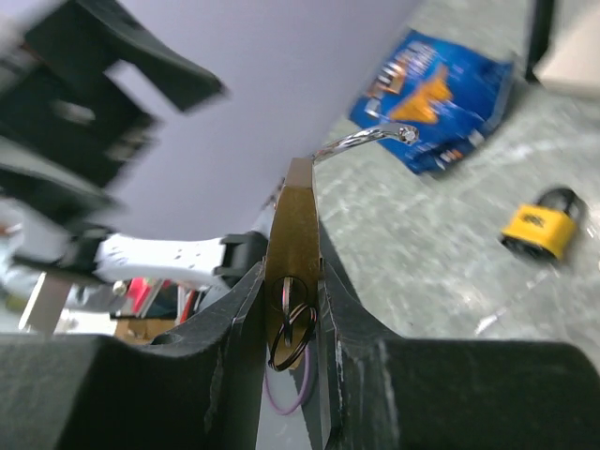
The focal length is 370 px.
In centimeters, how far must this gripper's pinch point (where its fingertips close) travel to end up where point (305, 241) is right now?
3.5

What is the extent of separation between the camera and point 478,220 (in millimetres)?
397

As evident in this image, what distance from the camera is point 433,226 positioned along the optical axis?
17.48 inches

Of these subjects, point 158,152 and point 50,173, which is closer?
point 50,173

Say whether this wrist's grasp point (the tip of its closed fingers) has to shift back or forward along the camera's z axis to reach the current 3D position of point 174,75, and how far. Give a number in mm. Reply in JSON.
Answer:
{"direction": "forward", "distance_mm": 79}

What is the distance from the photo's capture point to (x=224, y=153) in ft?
2.471

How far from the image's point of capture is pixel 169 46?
0.623m

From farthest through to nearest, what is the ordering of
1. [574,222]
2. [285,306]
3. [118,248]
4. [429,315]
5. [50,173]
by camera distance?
1. [118,248]
2. [429,315]
3. [574,222]
4. [50,173]
5. [285,306]

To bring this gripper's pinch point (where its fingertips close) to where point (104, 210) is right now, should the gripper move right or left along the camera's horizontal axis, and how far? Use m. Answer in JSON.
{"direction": "left", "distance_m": 0.102}

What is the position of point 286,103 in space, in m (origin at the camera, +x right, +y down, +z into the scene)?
(-0.040, -0.235, 0.726)

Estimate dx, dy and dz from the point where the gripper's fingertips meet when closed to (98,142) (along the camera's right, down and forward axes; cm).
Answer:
(-13.7, -7.3, 10.1)

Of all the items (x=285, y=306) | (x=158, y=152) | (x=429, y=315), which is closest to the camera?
(x=285, y=306)

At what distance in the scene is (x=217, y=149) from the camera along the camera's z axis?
74.5 centimetres

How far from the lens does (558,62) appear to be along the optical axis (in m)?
0.356

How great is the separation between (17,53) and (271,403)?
20.71 inches

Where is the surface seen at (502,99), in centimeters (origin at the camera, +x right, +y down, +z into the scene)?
(21.5, -13.6, 40.3)

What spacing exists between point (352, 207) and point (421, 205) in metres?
0.139

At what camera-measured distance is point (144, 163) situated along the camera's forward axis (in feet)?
2.384

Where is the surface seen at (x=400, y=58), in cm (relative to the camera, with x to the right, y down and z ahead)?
(14.2, -24.9, 55.4)

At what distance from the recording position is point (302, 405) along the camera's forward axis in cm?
50.7

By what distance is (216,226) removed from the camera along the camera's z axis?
0.848 metres

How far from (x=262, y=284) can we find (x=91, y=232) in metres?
0.530

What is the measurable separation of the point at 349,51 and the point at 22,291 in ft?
4.849

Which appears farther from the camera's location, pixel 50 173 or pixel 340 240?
pixel 340 240

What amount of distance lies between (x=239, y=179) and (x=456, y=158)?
0.473 meters

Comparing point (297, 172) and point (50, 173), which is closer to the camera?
point (297, 172)

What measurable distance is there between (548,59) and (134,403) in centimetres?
45.4
